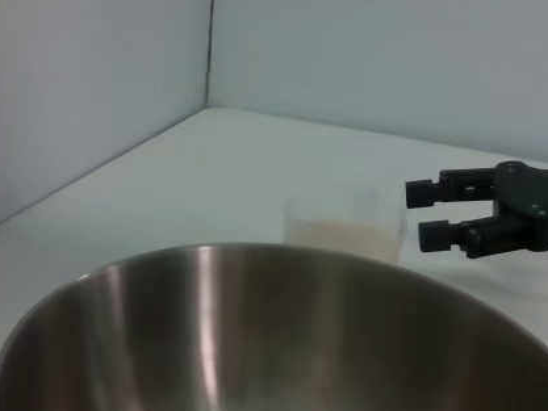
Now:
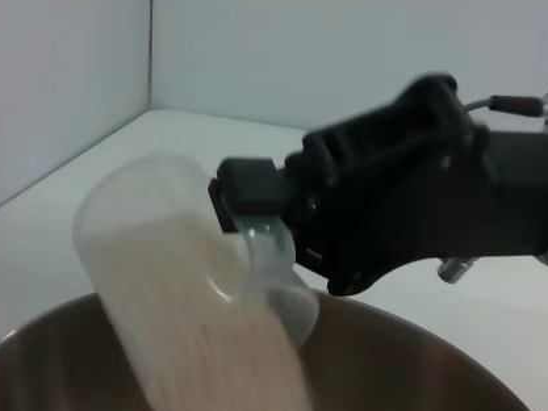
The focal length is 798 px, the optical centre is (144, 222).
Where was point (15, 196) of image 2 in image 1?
[74, 181]
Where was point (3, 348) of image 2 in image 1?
[67, 289]
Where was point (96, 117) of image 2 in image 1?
[154, 112]
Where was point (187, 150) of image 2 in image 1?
[241, 145]
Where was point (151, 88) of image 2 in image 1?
[208, 88]
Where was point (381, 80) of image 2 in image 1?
[437, 82]
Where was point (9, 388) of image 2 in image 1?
[72, 327]
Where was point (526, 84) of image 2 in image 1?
out of view
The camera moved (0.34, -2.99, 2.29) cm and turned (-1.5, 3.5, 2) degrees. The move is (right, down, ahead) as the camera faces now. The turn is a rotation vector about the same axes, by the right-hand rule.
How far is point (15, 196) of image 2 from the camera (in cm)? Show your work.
In image 1: (74, 181)
Lens distortion: small
With the camera's turn undone = (74, 181) rotated by (1.5, -3.5, -2) degrees = (23, 163)
Disparity in y = 163 - 196 = -33 px
Pixels from centre = 163 - 222 = -59 px
Depth = (focal length * move down - pixels from centre * move ahead) / disparity = (798 * (-2.99) - (-59) * 2.29) / (-33) = (-2386.02 - (-135.11)) / (-33) = -2250.91 / (-33) = 68.2 cm
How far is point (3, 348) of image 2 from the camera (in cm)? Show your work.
In image 1: (67, 289)
Lens distortion: small
With the camera's turn undone = (67, 289) rotated by (1.5, -3.5, -2) degrees = (20, 272)
Disparity in y = 272 - 348 = -76 px
Pixels from centre = 272 - 222 = 50 px
Depth = (focal length * move down - pixels from centre * move ahead) / disparity = (798 * (-2.99) - 50 * 2.29) / (-76) = (-2386.02 - 114.5) / (-76) = -2500.52 / (-76) = 32.9 cm
